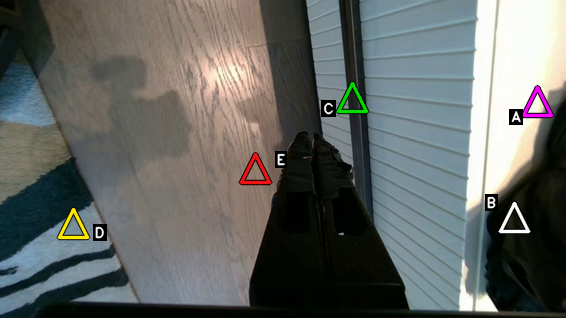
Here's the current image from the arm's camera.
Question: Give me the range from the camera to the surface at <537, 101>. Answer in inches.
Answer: Approximately 9.5 inches.

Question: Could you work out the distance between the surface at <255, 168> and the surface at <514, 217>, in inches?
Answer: Approximately 18.5 inches.

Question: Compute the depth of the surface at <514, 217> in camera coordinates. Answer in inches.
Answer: Approximately 9.3 inches.

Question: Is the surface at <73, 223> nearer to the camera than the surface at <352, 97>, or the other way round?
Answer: The surface at <352, 97>.

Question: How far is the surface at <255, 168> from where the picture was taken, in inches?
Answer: Approximately 24.8 inches.

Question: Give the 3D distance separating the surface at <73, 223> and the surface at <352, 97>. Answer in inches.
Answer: Approximately 22.0 inches.

